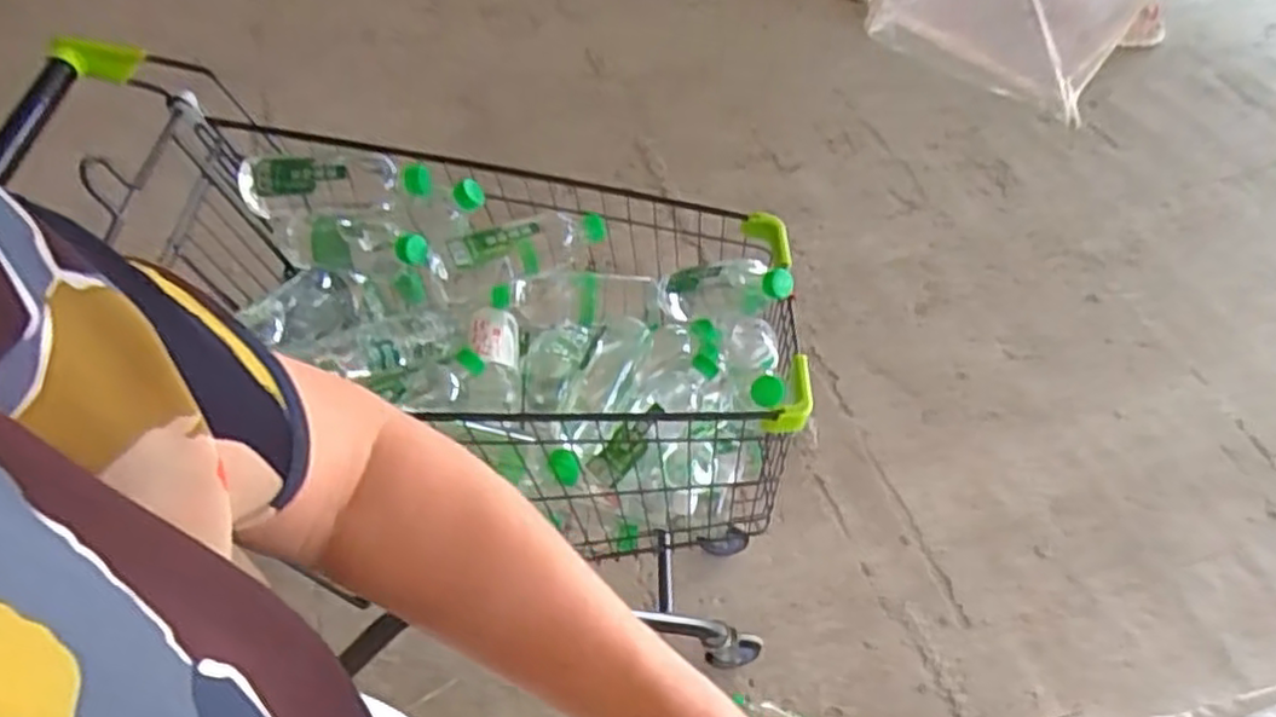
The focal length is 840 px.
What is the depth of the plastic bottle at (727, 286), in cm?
97.9
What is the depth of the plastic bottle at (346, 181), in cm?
92.0
